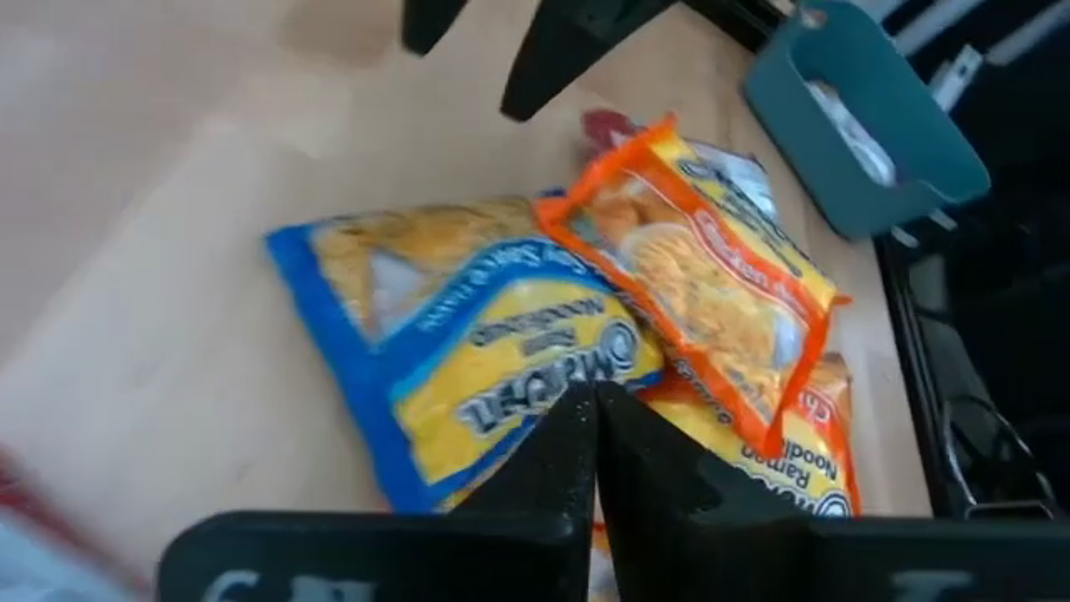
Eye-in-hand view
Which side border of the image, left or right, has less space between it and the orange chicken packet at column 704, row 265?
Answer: right
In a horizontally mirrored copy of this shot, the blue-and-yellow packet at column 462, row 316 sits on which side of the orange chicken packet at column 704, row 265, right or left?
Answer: right
